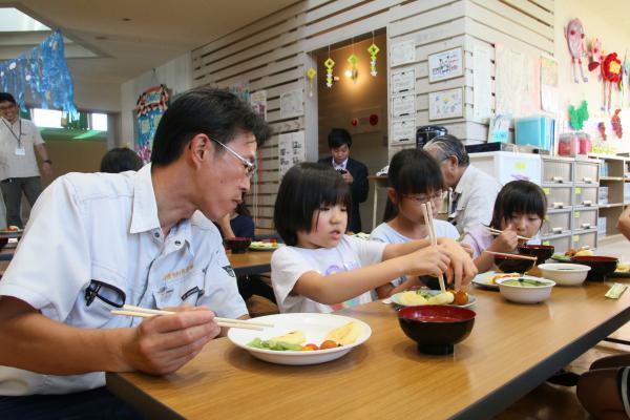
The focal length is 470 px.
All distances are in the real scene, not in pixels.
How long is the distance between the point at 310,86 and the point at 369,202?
85.7 inches

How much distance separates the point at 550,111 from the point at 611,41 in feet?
10.2

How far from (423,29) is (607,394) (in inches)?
158

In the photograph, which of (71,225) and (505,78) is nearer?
(71,225)

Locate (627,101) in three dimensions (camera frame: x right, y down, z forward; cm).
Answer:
(566, -197, 850)

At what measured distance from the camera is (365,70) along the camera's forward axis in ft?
25.2

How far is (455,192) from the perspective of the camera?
11.2 feet

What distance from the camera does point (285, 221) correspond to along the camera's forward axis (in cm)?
174

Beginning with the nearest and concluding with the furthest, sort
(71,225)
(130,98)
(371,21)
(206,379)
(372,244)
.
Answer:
(206,379), (71,225), (372,244), (371,21), (130,98)

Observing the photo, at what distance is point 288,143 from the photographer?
21.3 ft

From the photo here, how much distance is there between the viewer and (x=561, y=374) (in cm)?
212

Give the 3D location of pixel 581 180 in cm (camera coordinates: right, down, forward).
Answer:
(319, -36, 563)

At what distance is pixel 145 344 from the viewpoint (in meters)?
0.80

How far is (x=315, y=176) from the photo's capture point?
1.71 meters

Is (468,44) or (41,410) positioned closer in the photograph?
(41,410)

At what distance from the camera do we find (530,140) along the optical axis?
4945 mm

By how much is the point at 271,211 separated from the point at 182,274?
18.5ft

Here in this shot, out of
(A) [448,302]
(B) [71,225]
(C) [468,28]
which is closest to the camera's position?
(B) [71,225]

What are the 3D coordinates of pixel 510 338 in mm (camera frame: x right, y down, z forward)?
(437, 287, 1047)

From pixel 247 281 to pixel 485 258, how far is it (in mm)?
1891

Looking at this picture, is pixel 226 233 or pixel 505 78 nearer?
pixel 226 233

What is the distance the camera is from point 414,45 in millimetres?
4824

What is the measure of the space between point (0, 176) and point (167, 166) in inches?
245
